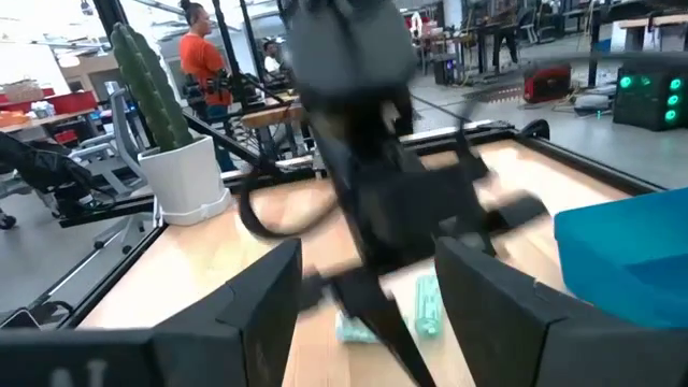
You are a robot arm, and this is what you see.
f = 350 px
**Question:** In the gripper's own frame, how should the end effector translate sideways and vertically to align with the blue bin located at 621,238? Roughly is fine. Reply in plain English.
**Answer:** To line the gripper up with the blue bin located at 621,238 in its own frame, it should move 0.26 metres to the right and 0.10 metres down.

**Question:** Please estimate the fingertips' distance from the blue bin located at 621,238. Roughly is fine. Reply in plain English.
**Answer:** The Euclidean distance from the gripper fingertips to the blue bin located at 621,238 is 0.34 metres.

